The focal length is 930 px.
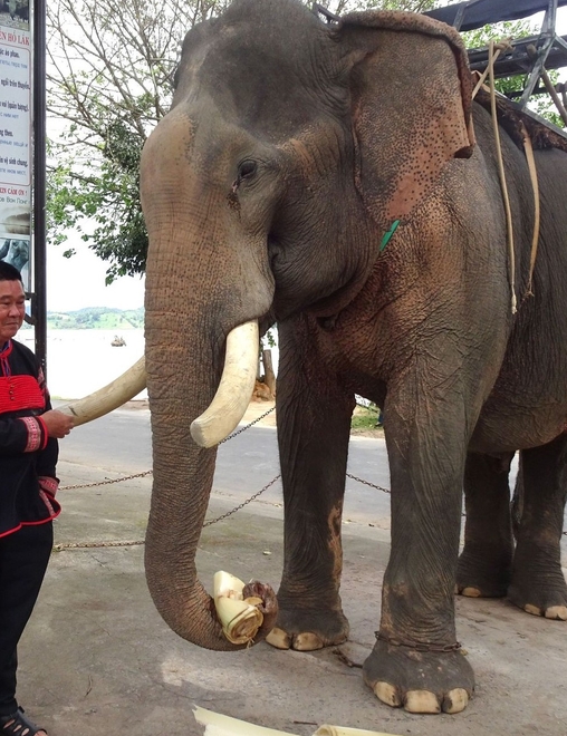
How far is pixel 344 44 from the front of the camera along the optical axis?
11.7ft

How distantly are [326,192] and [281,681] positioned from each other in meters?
1.92

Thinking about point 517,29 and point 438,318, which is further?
point 517,29

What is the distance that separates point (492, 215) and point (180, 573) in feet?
6.42

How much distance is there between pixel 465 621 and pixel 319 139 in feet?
8.63

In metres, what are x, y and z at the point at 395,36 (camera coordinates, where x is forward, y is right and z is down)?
(3.50, 0.43, -1.26)

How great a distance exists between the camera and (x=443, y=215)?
360cm

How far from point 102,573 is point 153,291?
248cm

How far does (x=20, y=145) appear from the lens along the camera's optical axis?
5.37m

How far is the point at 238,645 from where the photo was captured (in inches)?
110

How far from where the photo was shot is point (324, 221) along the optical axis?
341 cm

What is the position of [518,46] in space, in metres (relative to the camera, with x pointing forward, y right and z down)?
(4.56, 1.16, -1.58)

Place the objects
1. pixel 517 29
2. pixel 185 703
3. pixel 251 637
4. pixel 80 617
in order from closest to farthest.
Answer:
pixel 251 637 < pixel 185 703 < pixel 80 617 < pixel 517 29

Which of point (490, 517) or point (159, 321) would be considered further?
point (490, 517)

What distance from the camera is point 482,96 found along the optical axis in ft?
14.1

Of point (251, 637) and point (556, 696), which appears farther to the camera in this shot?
point (556, 696)

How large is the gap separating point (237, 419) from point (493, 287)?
152 centimetres

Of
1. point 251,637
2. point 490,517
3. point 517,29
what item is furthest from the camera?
point 517,29

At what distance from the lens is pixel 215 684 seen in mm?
3647

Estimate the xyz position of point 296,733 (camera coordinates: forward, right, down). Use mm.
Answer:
(3274, 43, 1264)

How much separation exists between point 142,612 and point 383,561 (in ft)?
6.53

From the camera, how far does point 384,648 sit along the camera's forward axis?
3.64 meters

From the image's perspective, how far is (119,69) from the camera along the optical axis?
16835 millimetres
